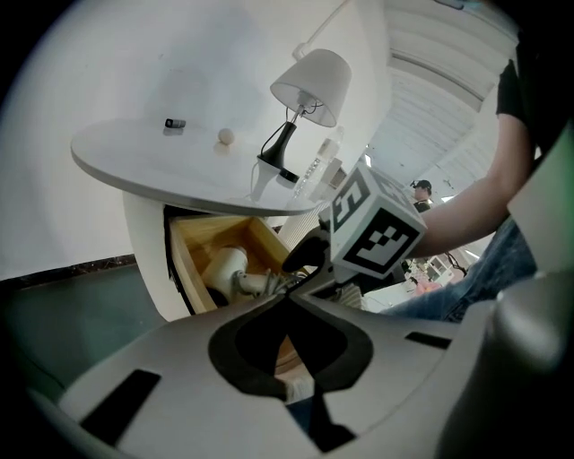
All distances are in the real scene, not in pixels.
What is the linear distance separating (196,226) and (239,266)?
12.2 cm

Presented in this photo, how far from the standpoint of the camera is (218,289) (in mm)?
187

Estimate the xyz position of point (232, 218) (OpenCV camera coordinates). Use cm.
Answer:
(-13.4, -2.6, 31.3)

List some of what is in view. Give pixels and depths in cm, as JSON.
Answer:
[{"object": "hair dryer", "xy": [224, 267], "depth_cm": 22.1}, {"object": "open drawer", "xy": [184, 251], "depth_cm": 17.6}]

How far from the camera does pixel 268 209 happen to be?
12.8 centimetres

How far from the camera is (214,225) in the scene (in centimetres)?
28.5

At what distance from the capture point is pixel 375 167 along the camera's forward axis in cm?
439.6

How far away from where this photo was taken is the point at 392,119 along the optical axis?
190.4 cm

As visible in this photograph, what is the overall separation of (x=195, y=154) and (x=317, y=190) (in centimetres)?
33.6

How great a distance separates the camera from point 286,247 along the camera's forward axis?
325 millimetres

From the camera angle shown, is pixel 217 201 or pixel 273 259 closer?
pixel 217 201

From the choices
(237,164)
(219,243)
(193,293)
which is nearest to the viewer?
(193,293)

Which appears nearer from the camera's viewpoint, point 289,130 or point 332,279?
point 332,279

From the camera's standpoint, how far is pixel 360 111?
42.78 inches

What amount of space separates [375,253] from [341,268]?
41 mm

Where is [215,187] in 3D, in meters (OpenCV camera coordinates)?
(-0.064, -0.037, 0.109)

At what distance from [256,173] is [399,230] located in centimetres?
21.6

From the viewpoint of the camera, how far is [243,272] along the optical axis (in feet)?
0.770
